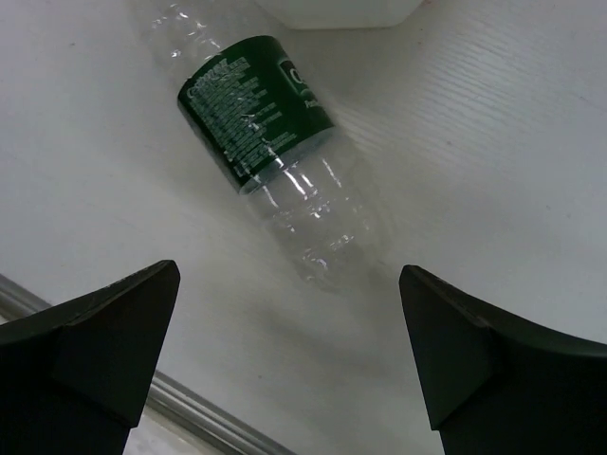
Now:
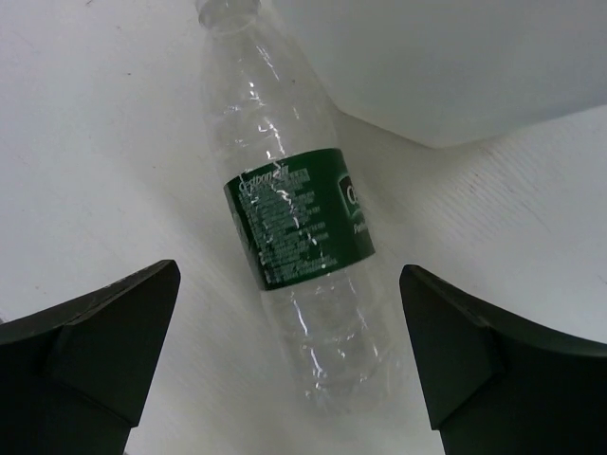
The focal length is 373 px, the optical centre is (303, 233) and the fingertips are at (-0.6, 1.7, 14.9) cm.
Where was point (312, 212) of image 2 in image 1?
[260, 96]
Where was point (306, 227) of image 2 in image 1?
[258, 110]
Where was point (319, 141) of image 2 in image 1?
[250, 30]
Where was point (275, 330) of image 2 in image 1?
[262, 225]
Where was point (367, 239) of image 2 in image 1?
[322, 114]
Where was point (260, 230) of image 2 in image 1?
[218, 129]
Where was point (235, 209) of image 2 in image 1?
[193, 120]
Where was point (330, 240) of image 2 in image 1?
[284, 117]
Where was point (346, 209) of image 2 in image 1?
[293, 86]
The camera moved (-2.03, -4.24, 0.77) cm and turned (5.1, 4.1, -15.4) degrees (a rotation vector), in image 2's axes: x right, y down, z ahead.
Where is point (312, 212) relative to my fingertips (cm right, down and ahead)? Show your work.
Same point in image 1: (260, 96)
Lens distortion: small
Corrected for the turn = (260, 96) rotated by (-5.1, -4.1, 15.4) degrees = (268, 122)
Shift in y = 122 - 212 = -90 px
Pixels from centre = 122 - 233 = -111 px
Depth = (focal length * move down - pixels from centre * move ahead) / shift = (373 * (-4.24) - (-111) * 0.77) / (-90) = (-1581.52 - (-85.47)) / (-90) = -1496.05 / (-90) = 16.6 cm
Right of the camera = (x - centre x) * depth / focal length = (312 - 303) * 16.6 / 373 = 0.4 cm
Down from the camera = (y - centre y) * depth / focal length = (212 - 233) * 16.6 / 373 = -0.9 cm
From the fingertips = (right, down, depth) - fingertips = (0.4, -0.9, 16.6) - (-0.6, 1.7, 14.9) = (1.0, -2.6, 1.7) cm
Would the fingertips close on that exact spot? no
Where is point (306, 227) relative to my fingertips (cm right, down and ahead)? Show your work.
Same point in image 1: (258, 110)
Lens distortion: small
Corrected for the turn = (258, 110) rotated by (-5.1, -4.1, 15.4) degrees = (262, 134)
Shift in y = 134 - 227 = -93 px
Pixels from centre = 134 - 233 = -99 px
Depth = (focal length * move down - pixels from centre * move ahead) / shift = (373 * (-4.24) - (-99) * 0.77) / (-93) = (-1581.52 - (-76.23)) / (-93) = -1505.29 / (-93) = 16.2 cm
Right of the camera = (x - centre x) * depth / focal length = (306 - 303) * 16.2 / 373 = 0.1 cm
Down from the camera = (y - centre y) * depth / focal length = (227 - 233) * 16.2 / 373 = -0.3 cm
From the fingertips = (right, down, depth) - fingertips = (0.1, -0.3, 16.2) - (-0.6, 1.7, 14.9) = (0.7, -2.0, 1.3) cm
Would the fingertips close on that exact spot? no
